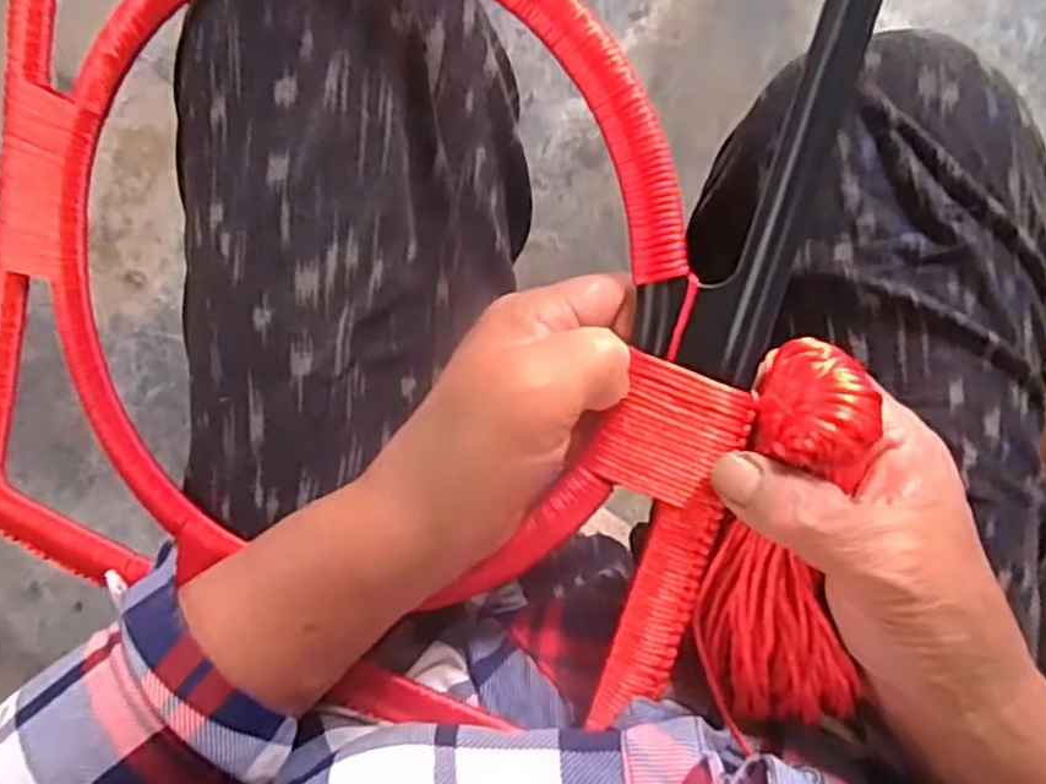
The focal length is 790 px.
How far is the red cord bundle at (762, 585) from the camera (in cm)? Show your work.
Edges: (800, 339), (771, 722)
Actual size ≈ 13.1 cm
Size in the image = √((800 - 771)² + (722 - 339)²) = 384 px
Distance from the camera = focal length · actual size / size in the image = 790 · 13.1 / 384 = 27.0 cm
